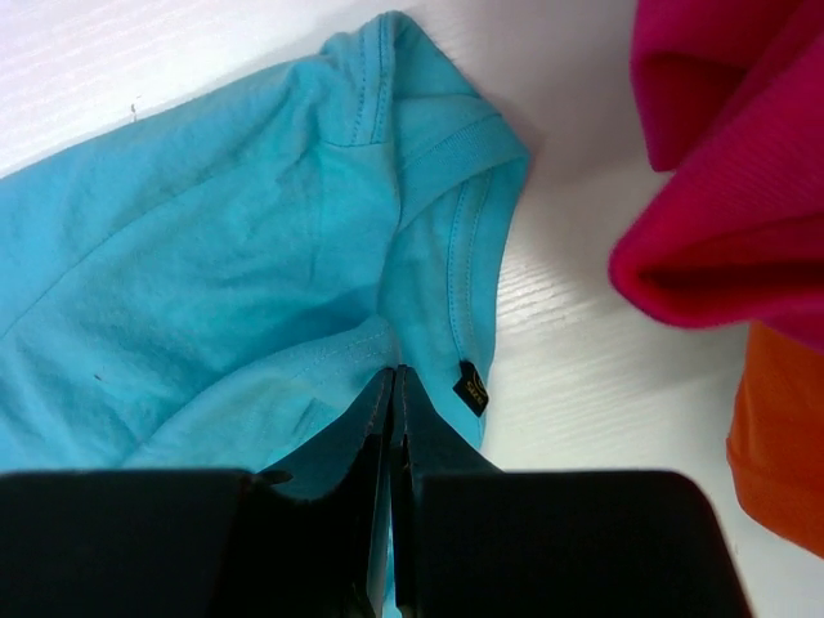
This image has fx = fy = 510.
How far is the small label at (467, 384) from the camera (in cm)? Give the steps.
Actual size ≈ 2.3 cm
Opposite edges: (458, 366), (482, 414)
Apparent size = √((482 - 458)² + (414 - 366)²) = 54 px
Depth = focal length × actual size / apparent size = 510 × 2.3 / 54 = 21.7 cm
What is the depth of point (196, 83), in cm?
18.0
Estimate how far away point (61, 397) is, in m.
0.211
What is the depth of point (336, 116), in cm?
17.0
